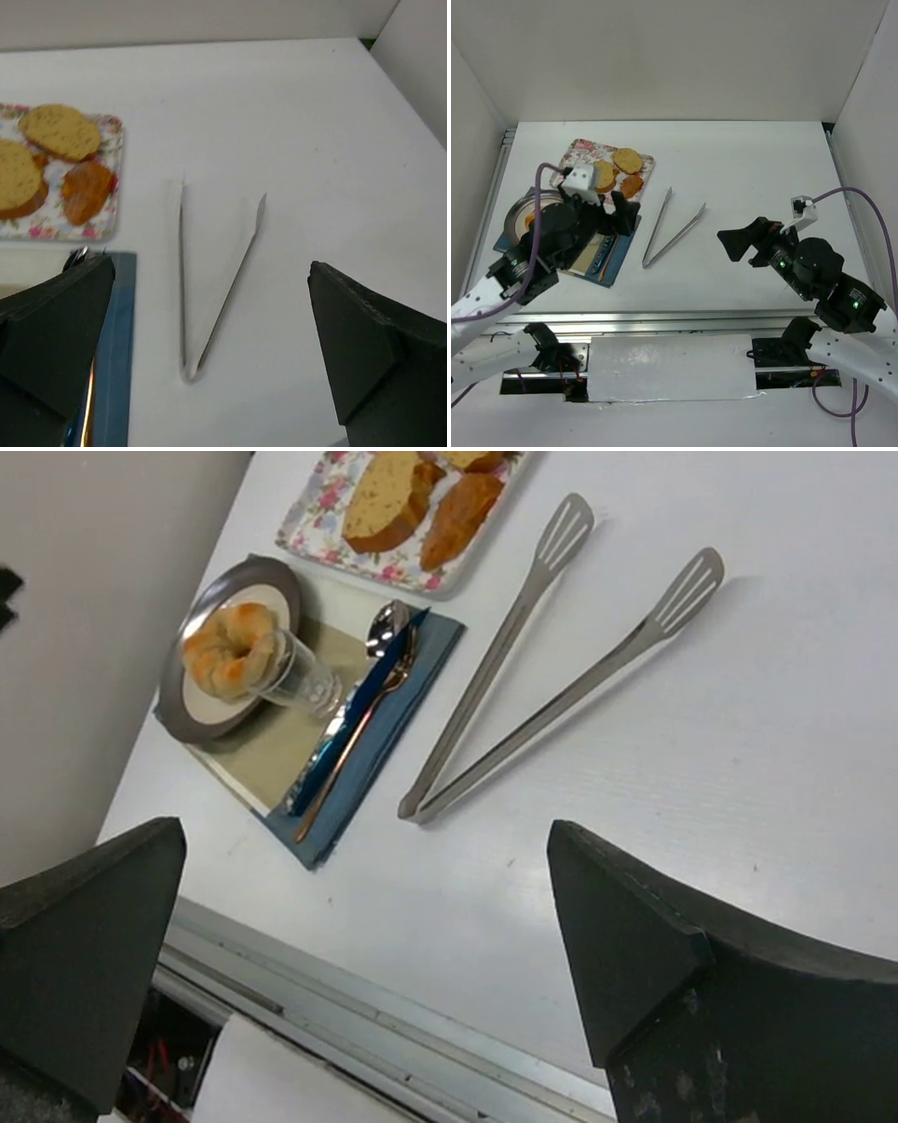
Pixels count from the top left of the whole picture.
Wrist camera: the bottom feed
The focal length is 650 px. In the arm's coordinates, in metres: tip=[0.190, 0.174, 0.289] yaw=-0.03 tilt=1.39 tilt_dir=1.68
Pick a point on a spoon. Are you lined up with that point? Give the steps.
Spoon: pixel (381, 645)
Where the gripper would land if lowered straight down: (698, 976)
Offset right in the image ~ -0.192 m
Offset up in the image ~ 0.283 m
Image right, in the arm's axes = (cos(yaw), sin(yaw)) = (cos(-0.03), sin(-0.03)) = (1.000, -0.030)
Image up, in the arm's axes = (-sin(yaw), cos(yaw)) = (0.030, 1.000)
Move = offset right * image right + offset up * image up = -0.192 * (1.000, -0.030) + 0.283 * (0.030, 1.000) = (-0.184, 0.289) m
New position = tip + move = (0.190, 0.174) + (-0.184, 0.289) = (0.006, 0.463) m
Distance to move = sqrt((-0.184)**2 + 0.289**2) = 0.343 m
Lined up (within 0.02 m)? 0.343 >= 0.02, so no
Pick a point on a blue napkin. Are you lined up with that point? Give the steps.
Blue napkin: pixel (376, 756)
Where the gripper would land if lowered straight down: (698, 976)
Offset right in the image ~ -0.211 m
Offset up in the image ~ 0.189 m
Image right, in the arm's axes = (cos(yaw), sin(yaw)) = (cos(-0.03), sin(-0.03)) = (1.000, -0.030)
Image up, in the arm's axes = (-sin(yaw), cos(yaw)) = (0.030, 1.000)
Move = offset right * image right + offset up * image up = -0.211 * (1.000, -0.030) + 0.189 * (0.030, 1.000) = (-0.205, 0.195) m
New position = tip + move = (0.190, 0.174) + (-0.205, 0.195) = (-0.015, 0.369) m
Distance to move = sqrt((-0.205)**2 + 0.195**2) = 0.283 m
Lined up (within 0.02 m)? 0.283 >= 0.02, so no
